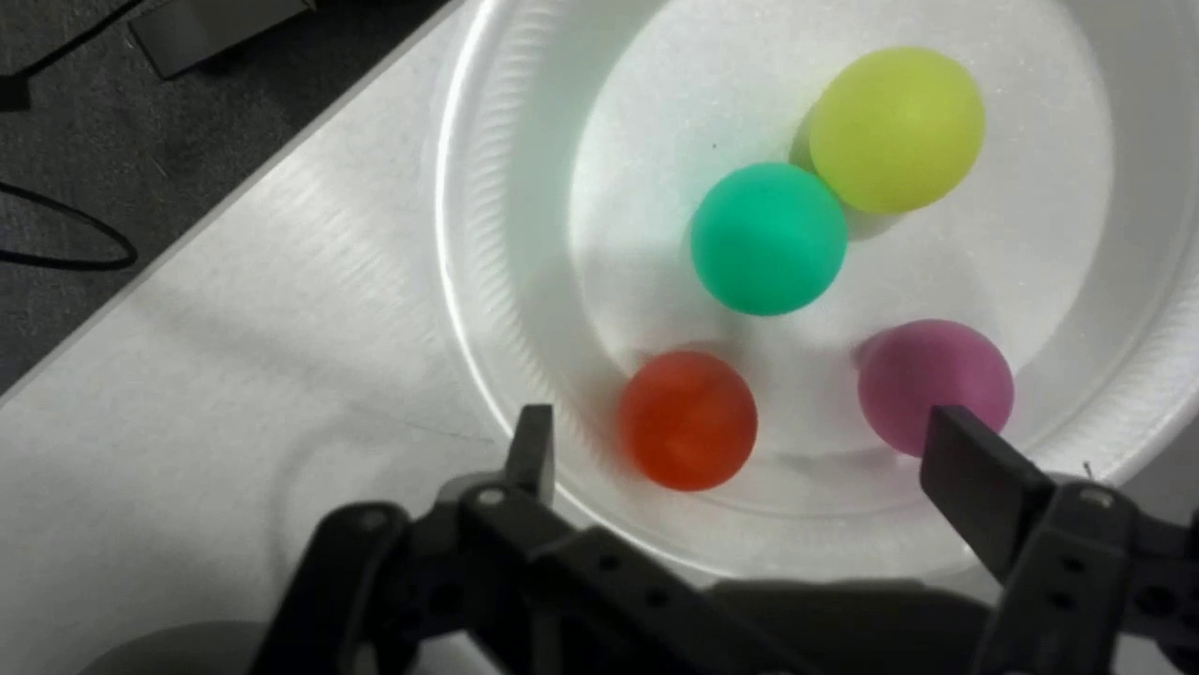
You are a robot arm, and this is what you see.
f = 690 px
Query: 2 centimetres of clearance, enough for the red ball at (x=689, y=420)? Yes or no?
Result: No
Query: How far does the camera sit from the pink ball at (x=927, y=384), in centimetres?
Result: It's 18.0 centimetres away.
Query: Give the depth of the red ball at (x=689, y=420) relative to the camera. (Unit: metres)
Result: The depth is 0.188 metres.
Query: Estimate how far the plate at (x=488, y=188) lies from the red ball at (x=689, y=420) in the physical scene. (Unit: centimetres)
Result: Just about 8.2 centimetres.
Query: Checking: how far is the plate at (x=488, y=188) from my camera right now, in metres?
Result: The camera is 0.178 metres from the plate at (x=488, y=188).
